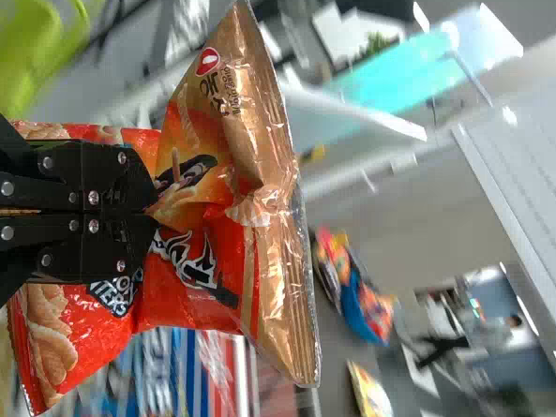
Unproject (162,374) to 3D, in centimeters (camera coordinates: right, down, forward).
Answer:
(-13.0, 18.7, 41.4)

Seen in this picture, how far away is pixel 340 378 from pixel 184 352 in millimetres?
911

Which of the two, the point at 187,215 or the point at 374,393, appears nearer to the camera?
the point at 187,215

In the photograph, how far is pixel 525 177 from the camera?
0.39 m

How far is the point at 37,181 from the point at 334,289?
1315 mm

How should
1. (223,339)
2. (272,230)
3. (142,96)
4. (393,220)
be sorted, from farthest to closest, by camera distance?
(393,220) > (223,339) > (142,96) > (272,230)

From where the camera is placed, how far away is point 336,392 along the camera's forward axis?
3.684ft

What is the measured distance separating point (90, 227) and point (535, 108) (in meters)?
0.47

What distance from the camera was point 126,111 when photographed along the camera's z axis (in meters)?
0.38

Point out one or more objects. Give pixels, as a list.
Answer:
- bag (198, 277)

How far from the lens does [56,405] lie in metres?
0.40

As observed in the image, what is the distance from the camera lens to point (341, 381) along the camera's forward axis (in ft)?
3.91

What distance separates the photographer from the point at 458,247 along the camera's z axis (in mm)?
1780

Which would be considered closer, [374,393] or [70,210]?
[70,210]

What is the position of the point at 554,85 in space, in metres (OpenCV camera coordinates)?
(0.314, -0.140, 0.412)

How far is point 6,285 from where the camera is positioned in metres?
0.11

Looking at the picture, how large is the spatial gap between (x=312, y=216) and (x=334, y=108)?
145.3 cm

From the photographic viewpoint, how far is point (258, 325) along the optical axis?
141 mm
